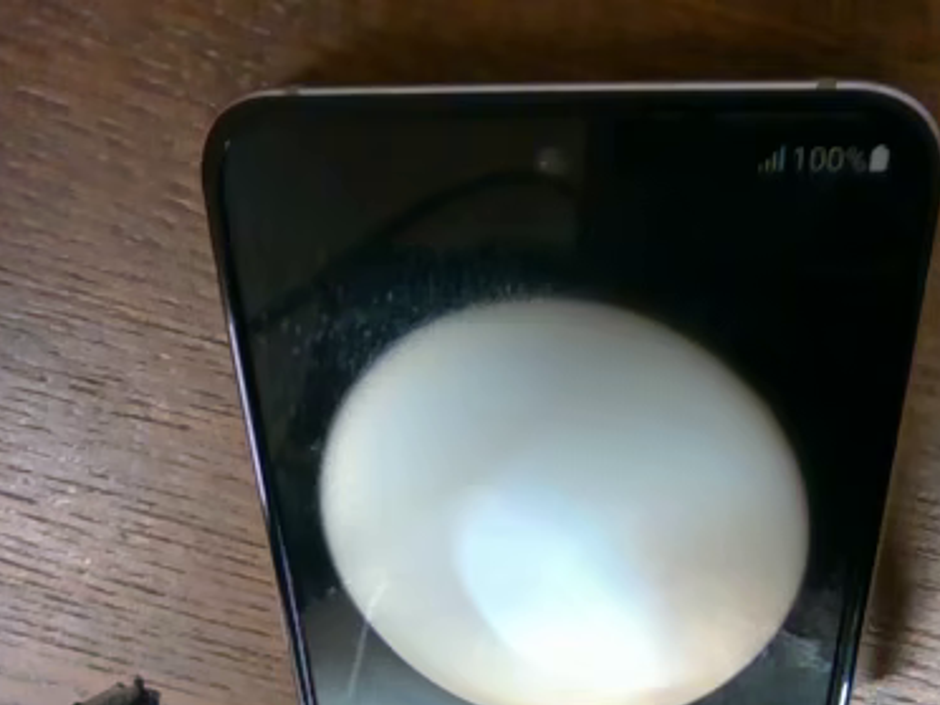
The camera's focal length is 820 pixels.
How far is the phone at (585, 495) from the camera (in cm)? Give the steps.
Real span ~ 7.2 cm
Endpoints: (264, 495), (883, 495)
Span in the image = 883 - 264 = 619 px
Distance from the camera = focal length * real span / span in the image = 820 * 7.2 / 619 = 9.5 cm
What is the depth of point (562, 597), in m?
0.09
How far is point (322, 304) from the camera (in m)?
0.09
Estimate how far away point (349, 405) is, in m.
0.09
